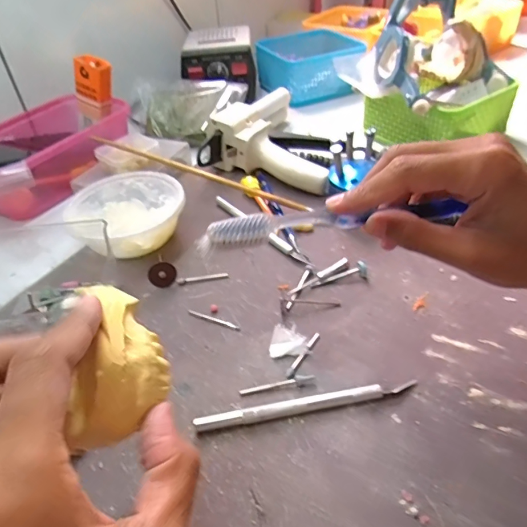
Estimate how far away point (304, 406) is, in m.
0.26
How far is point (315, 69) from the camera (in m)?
0.63
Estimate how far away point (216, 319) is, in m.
0.33
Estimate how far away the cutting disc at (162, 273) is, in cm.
36.0
